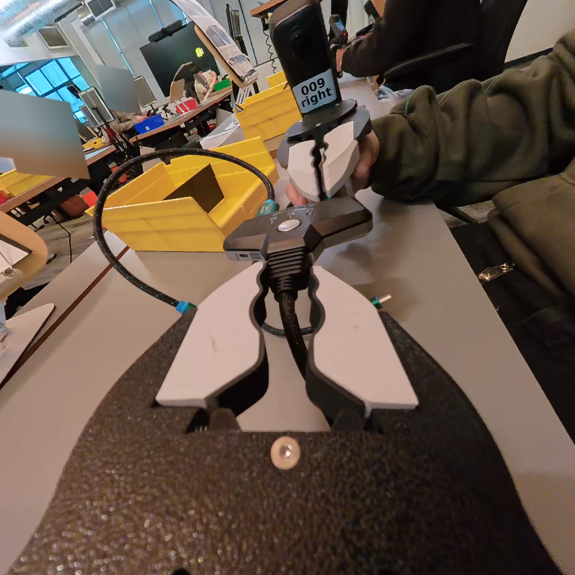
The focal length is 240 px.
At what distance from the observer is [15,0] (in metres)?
4.19

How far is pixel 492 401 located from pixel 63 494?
21.4 cm

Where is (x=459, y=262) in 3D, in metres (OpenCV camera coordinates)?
(0.173, -0.025, 0.242)

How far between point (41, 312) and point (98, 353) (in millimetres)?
235

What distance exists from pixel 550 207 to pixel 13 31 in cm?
897.4

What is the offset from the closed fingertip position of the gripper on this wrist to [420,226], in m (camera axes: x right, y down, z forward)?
(0.164, -0.064, 0.153)

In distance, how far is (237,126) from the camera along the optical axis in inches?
43.33

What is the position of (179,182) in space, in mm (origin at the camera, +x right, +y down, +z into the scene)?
(-260, -252, 580)

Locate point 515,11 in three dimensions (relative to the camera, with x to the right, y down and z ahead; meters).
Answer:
(0.696, -0.841, 0.735)

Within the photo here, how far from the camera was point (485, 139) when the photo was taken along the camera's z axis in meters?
0.28

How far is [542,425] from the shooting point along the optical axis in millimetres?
144

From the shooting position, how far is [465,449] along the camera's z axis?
5.3 cm

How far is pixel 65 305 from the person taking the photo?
0.44 m

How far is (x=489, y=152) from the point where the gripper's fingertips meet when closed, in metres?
0.31

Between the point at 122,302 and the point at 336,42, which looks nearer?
the point at 122,302

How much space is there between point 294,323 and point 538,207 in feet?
0.89

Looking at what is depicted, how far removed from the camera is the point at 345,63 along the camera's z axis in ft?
3.11

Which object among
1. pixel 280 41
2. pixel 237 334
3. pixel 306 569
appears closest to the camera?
pixel 306 569

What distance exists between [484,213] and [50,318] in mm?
716

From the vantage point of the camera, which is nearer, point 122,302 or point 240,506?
point 240,506

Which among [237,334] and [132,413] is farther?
[237,334]

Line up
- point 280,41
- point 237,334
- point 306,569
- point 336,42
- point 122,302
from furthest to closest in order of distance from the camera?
1. point 336,42
2. point 122,302
3. point 280,41
4. point 237,334
5. point 306,569

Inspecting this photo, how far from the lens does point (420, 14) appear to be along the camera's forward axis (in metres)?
0.69

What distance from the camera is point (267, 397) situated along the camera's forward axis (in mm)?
206

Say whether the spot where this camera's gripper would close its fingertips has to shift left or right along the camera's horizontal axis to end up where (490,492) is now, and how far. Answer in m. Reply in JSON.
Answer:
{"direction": "right", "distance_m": 0.040}

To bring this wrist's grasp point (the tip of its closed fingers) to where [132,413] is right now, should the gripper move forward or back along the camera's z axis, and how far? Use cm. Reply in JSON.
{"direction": "back", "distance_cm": 8.3}

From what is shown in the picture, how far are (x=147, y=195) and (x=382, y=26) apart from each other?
891 mm
